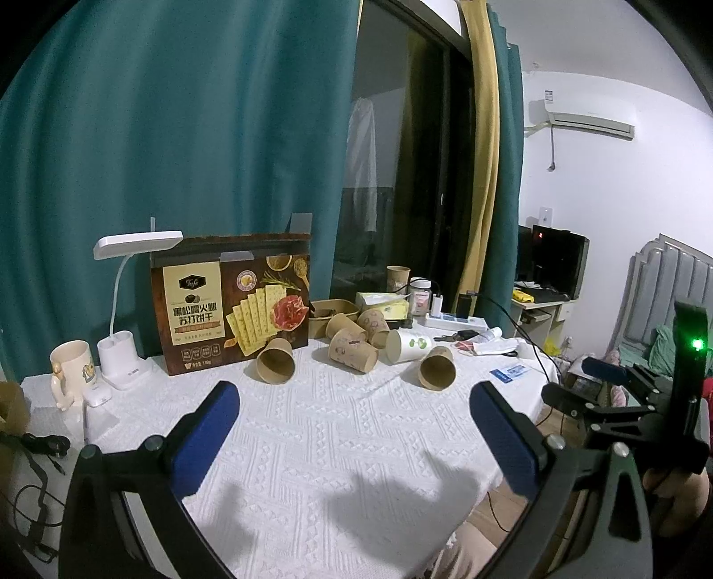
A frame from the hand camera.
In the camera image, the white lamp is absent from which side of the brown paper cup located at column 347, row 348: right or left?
Right

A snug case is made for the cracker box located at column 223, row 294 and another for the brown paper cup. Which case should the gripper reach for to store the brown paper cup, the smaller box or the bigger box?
The smaller box

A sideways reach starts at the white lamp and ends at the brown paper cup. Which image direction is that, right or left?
Right

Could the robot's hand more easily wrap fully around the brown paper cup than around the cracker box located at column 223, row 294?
Yes

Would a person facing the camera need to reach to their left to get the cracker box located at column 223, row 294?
No

